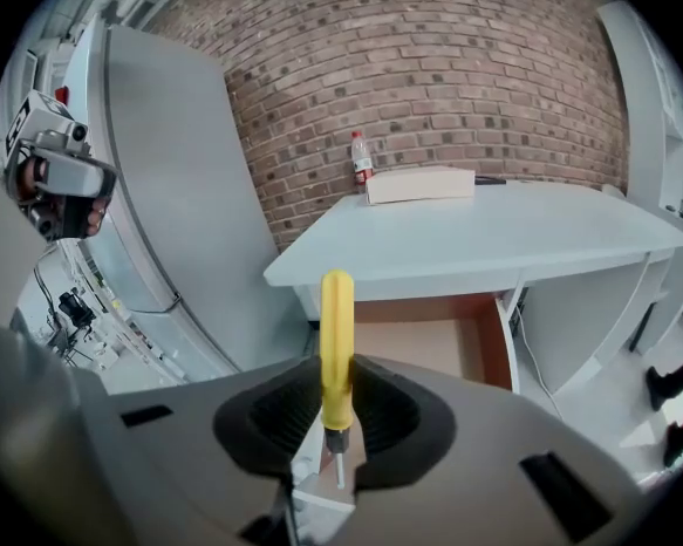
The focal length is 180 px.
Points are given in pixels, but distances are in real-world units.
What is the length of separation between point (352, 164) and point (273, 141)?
351mm

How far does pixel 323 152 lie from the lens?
62.1cm

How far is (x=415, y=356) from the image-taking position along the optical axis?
1.040ft

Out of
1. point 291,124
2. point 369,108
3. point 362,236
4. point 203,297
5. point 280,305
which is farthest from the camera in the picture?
point 280,305

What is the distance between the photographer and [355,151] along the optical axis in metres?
0.552

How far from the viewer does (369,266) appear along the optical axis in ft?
0.581

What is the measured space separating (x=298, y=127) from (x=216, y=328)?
2.574 feet

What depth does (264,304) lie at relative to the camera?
0.691 m

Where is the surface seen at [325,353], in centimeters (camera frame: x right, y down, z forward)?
(-1.0, 4.9, 10.3)

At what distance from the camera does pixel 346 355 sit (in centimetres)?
10.3

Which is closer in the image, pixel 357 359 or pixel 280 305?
pixel 357 359

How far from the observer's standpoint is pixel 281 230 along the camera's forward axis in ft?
2.739

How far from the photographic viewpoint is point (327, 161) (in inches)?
25.06

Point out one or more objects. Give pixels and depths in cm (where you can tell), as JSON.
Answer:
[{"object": "drawer", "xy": [430, 339], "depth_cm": 32.5}, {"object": "grey partition", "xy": [175, 184]}, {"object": "yellow-handled screwdriver", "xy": [337, 327], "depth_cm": 10.4}, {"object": "flat cardboard box", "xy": [421, 184], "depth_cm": 34.5}, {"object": "water bottle", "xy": [361, 157]}, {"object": "white table", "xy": [490, 238], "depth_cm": 17.2}]

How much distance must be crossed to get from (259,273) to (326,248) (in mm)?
543

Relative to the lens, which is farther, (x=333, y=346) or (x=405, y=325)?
(x=405, y=325)

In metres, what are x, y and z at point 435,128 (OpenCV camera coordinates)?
(0.350, -0.534, 0.502)

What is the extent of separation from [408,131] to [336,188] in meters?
0.355
